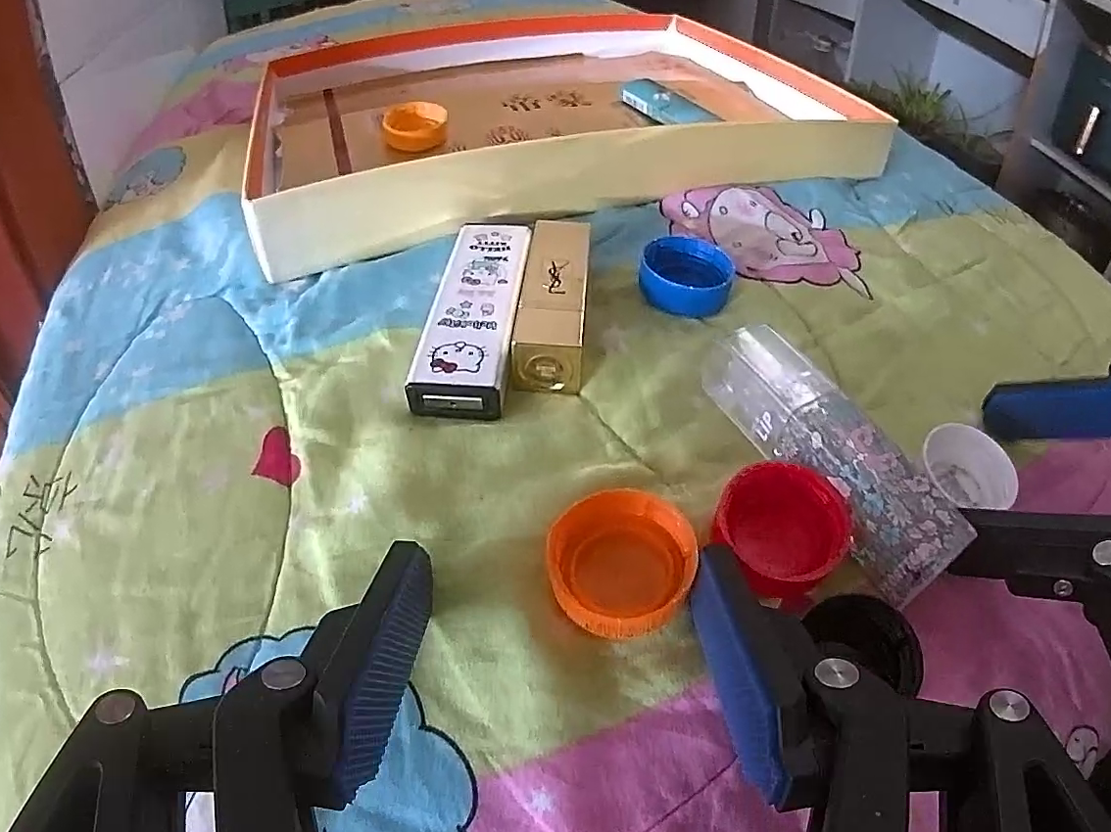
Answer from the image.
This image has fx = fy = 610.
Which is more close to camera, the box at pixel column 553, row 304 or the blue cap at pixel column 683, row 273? the box
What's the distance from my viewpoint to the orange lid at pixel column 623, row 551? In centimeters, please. 12.7 centimeters
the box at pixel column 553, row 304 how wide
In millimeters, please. 19 millimeters
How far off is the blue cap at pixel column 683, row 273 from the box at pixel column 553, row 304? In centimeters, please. 5.4 centimeters
